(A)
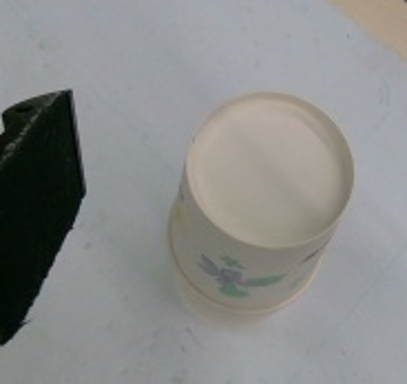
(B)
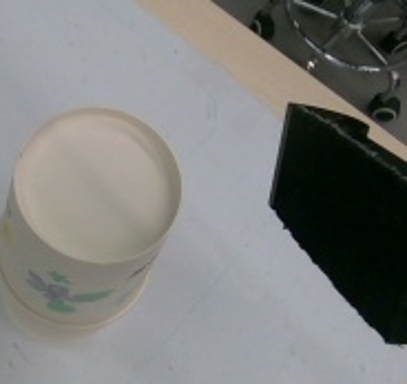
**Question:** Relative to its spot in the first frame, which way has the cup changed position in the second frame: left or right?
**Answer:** left

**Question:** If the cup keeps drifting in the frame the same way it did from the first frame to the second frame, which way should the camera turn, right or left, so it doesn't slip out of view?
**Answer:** left

